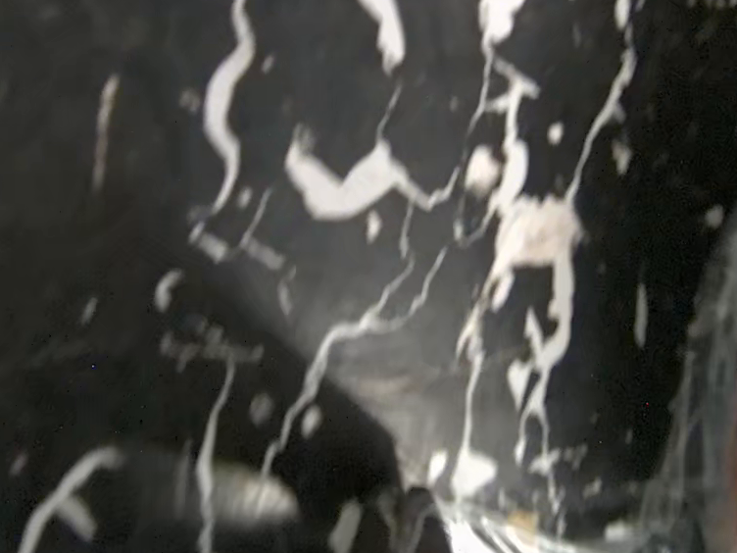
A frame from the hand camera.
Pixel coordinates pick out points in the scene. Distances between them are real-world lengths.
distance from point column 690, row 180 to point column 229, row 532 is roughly 90mm
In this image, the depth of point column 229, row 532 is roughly 94mm.
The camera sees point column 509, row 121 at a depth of 93mm.
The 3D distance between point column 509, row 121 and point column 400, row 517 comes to 54mm.
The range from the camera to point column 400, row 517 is 97mm.
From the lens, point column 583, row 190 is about 103mm away.
